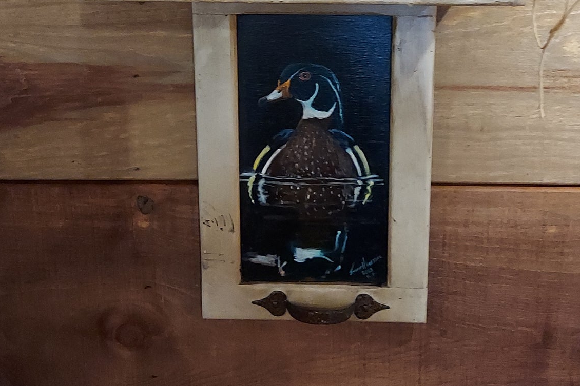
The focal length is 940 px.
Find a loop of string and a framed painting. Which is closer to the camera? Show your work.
Loop of string: at (563, 21), depth ≈ 71.9 cm
Framed painting: at (313, 161), depth ≈ 79.3 cm
Compare the depths: 71.9 < 79.3
Answer: loop of string
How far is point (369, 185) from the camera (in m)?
0.795
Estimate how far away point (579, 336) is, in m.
0.843
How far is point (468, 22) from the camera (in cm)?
78.6
